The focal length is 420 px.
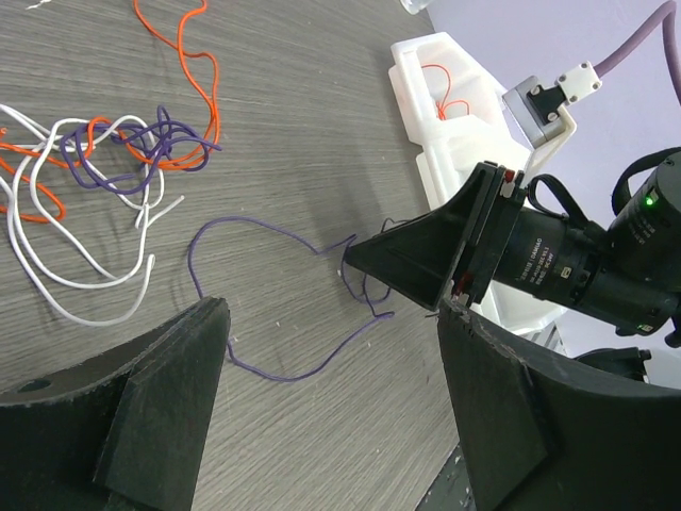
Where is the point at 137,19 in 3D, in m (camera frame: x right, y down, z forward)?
(-0.124, -0.145, 0.251)

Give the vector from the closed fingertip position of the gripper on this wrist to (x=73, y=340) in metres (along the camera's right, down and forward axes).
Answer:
(-0.111, 0.017, 0.027)

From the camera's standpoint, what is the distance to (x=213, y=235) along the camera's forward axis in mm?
247

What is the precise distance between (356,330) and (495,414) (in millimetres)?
231

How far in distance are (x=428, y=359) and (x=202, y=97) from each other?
0.954 feet

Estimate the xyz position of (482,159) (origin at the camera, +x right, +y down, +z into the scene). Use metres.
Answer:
(0.196, -0.137, 0.578)

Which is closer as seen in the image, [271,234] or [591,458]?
[591,458]

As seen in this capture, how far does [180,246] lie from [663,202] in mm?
246

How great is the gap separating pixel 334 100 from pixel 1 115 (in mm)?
278

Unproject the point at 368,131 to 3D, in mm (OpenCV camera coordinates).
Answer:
(28, -132, 438)

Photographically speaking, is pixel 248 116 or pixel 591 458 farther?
pixel 248 116

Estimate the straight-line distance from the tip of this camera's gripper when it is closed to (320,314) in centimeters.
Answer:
15.2

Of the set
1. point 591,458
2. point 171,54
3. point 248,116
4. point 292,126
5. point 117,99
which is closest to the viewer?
point 591,458

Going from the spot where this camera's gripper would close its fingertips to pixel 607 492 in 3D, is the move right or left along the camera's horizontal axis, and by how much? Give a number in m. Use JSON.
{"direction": "right", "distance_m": 0.043}

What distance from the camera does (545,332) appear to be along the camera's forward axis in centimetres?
71.5

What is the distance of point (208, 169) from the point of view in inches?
10.21

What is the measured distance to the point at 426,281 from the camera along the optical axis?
287 mm

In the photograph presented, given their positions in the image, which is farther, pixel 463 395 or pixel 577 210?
pixel 577 210

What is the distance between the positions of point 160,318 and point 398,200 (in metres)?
0.29

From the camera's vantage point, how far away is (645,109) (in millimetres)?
645

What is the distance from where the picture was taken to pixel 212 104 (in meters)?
0.27

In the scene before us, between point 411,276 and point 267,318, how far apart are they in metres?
0.10

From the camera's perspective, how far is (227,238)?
255 millimetres

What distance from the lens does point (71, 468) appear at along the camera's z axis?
0.202ft

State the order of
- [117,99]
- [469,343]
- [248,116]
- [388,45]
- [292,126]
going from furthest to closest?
1. [388,45]
2. [292,126]
3. [248,116]
4. [117,99]
5. [469,343]

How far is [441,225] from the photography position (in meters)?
0.27

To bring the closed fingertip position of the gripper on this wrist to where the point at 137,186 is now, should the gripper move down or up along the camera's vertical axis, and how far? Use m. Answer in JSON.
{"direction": "up", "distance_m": 0.054}
